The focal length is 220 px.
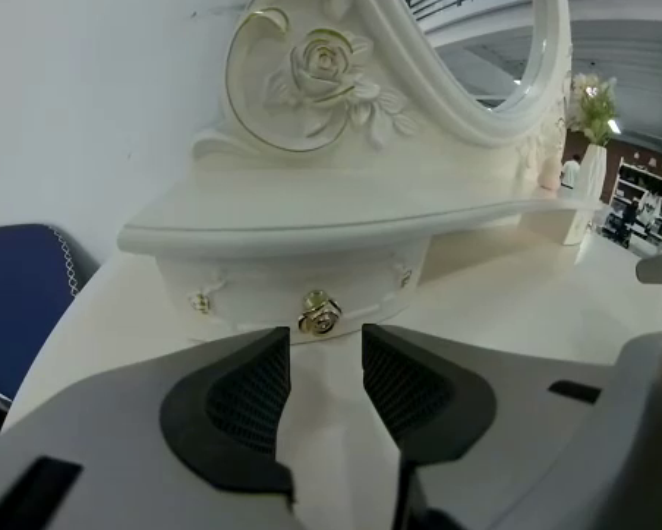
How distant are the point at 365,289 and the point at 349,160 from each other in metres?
0.138

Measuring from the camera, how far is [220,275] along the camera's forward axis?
0.102m

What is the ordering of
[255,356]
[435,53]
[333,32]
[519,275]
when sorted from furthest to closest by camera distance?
[519,275] > [435,53] > [333,32] > [255,356]

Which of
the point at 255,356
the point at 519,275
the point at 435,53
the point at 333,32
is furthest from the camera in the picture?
the point at 519,275

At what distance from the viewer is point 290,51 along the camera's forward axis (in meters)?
0.128

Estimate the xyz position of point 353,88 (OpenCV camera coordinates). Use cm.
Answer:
(2.1, -15.0, 15.1)

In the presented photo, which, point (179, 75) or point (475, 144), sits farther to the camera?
point (475, 144)

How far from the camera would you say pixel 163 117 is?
15.1cm

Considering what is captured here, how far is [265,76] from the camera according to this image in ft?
0.446

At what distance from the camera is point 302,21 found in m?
0.116

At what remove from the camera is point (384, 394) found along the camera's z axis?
91 mm

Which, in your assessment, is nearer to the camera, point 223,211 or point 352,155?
point 223,211

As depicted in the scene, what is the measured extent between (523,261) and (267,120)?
353 mm

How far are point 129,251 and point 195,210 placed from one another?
0.036 m

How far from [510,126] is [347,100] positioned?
0.871ft

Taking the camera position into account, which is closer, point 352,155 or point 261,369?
point 261,369

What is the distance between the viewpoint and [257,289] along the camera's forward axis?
0.366 ft

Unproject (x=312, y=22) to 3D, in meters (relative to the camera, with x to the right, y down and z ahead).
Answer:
(-0.014, -0.203, 0.118)

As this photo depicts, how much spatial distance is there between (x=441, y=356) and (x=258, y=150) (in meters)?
0.191

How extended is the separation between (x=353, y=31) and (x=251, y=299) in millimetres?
235

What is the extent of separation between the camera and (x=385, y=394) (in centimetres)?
9.0

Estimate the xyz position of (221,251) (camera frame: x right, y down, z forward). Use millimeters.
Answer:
(-42, -4, 80)

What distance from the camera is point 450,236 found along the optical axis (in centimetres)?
29.3
